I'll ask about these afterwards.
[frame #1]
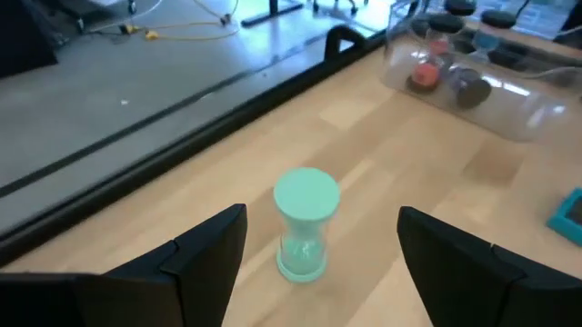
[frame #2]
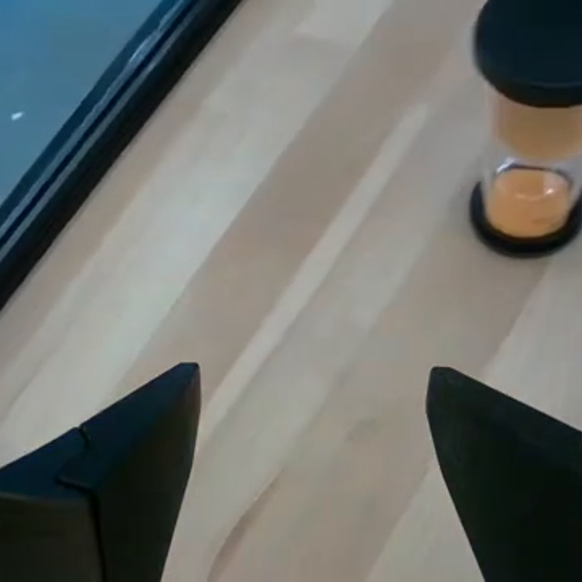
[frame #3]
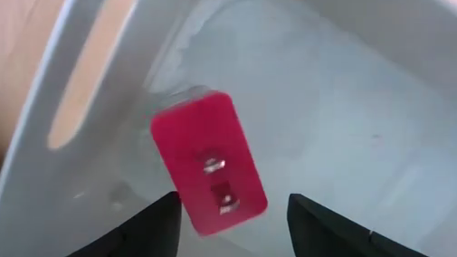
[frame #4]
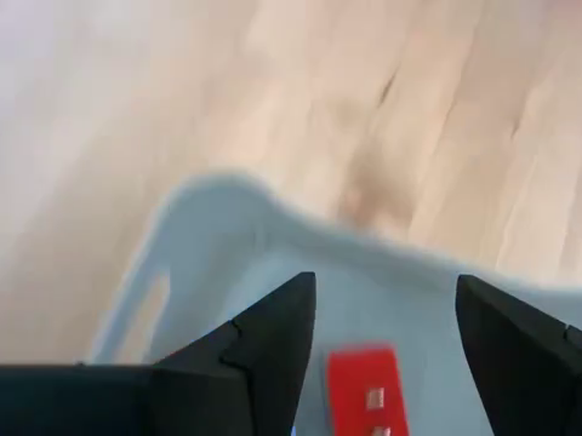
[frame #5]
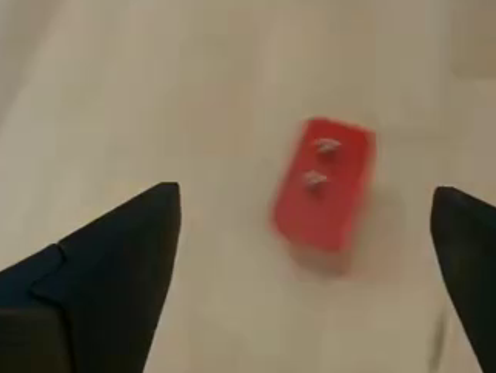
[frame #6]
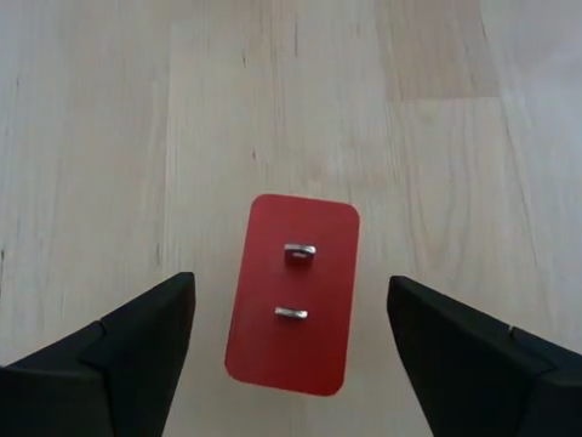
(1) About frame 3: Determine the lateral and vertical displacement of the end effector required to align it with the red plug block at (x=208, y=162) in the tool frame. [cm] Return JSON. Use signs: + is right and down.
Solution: {"right_cm": -0.9, "down_cm": -1.9}
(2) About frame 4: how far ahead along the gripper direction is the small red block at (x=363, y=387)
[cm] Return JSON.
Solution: {"answer_cm": 2.5}
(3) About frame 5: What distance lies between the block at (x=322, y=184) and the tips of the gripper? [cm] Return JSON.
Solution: {"answer_cm": 7.0}
